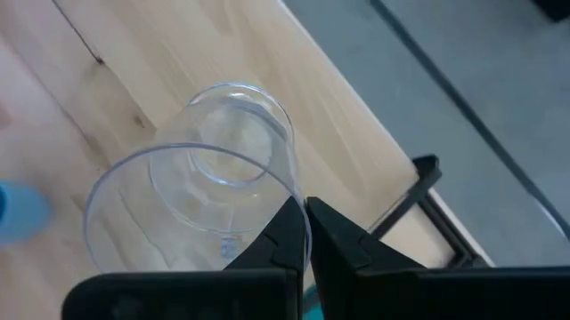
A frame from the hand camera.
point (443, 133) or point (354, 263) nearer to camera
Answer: point (354, 263)
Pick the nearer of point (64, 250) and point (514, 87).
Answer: point (64, 250)
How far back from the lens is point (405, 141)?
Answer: 1.47 meters
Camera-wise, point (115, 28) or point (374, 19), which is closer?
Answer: point (115, 28)
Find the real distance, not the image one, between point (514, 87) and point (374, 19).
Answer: 0.94 meters
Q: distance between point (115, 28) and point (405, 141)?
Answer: 1.42 meters
